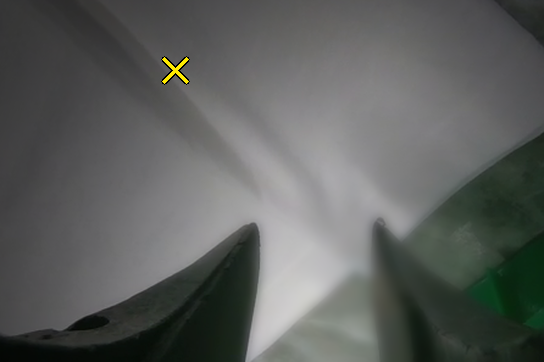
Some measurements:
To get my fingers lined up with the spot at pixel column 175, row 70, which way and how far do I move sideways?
My estimate is 0.056m left.

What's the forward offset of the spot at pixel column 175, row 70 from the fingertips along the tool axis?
I'd say 0.069m.

